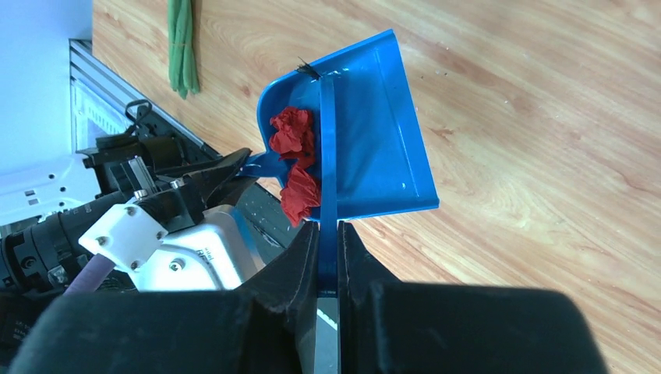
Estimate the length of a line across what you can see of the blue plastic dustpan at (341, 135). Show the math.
Actual size ≈ 11.6 cm
Endpoints: (321, 59), (363, 217)
Size in the image = √((363 - 321)² + (217 - 59)²) = 163 px
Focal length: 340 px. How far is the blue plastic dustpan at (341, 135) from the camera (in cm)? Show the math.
Distance = focal length × actual size / size in the image = 340 × 11.6 / 163 = 24.2 cm
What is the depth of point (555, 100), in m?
0.29
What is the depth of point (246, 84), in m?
0.45
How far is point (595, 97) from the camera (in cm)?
27.3
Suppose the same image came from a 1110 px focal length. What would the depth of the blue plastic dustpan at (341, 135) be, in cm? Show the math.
Distance = focal length × actual size / size in the image = 1110 × 11.6 / 163 = 79.0 cm
